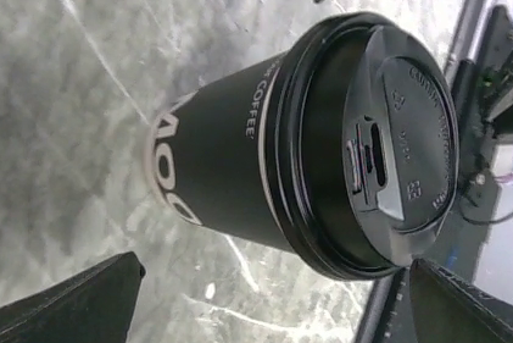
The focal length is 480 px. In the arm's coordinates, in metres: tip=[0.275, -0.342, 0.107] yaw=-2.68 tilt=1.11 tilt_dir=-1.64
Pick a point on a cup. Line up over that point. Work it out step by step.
Cup: pixel (318, 153)
Where the gripper would land: (130, 248)
Offset right in the picture ≈ -0.002 m
Offset up in the picture ≈ 0.034 m
Picture right, in the arm's axes = (cos(yaw), sin(yaw)) = (cos(-2.68), sin(-2.68)) = (-0.895, -0.445)
Picture up, in the arm's axes = (-sin(yaw), cos(yaw)) = (0.445, -0.895)
Move = offset right × picture right + offset up × picture up = -0.002 × (-0.895, -0.445) + 0.034 × (0.445, -0.895) = (0.017, -0.030) m
Target = tip + move = (0.275, -0.342) + (0.017, -0.030) = (0.292, -0.372) m
Distance to move = √(0.017² + (-0.030)²) = 0.034 m
Lined up to begin with (within 0.02 m)? 0.034 ≥ 0.02, so no
